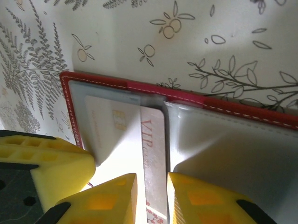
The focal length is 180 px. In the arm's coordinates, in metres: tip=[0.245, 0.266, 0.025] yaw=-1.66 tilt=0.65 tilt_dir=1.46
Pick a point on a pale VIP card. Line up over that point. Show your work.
Pale VIP card: pixel (151, 135)
Spot straight below the gripper: (162, 171)
Error right in the image ≈ -0.007 m
Error up in the image ≈ 0.020 m
Image right, in the arm's axes = (cos(yaw), sin(yaw)) = (cos(-1.66), sin(-1.66)) = (-0.089, -0.996)
Image up, in the arm's axes = (-sin(yaw), cos(yaw)) = (0.996, -0.089)
Move = error right × image right + error up × image up = -0.007 × (-0.089, -0.996) + 0.020 × (0.996, -0.089) = (0.021, 0.005) m
New position = tip + move = (0.245, 0.266) + (0.021, 0.005) = (0.266, 0.271) m
Length of the move = √(0.021² + 0.005²) = 0.022 m
Lined up to begin with (within 0.02 m)? 0.022 ≥ 0.02, so no
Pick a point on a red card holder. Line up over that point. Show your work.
Red card holder: pixel (242, 108)
Spot straight below the gripper: (162, 171)
Error right in the image ≈ 0.032 m
Error up in the image ≈ 0.044 m
Image right, in the arm's axes = (cos(yaw), sin(yaw)) = (cos(-1.66), sin(-1.66)) = (-0.089, -0.996)
Image up, in the arm's axes = (-sin(yaw), cos(yaw)) = (0.996, -0.089)
Move = error right × image right + error up × image up = 0.032 × (-0.089, -0.996) + 0.044 × (0.996, -0.089) = (0.041, -0.036) m
New position = tip + move = (0.245, 0.266) + (0.041, -0.036) = (0.286, 0.230) m
Length of the move = √(0.041² + (-0.036)²) = 0.055 m
Lined up to begin with (within 0.02 m)? 0.055 ≥ 0.02, so no
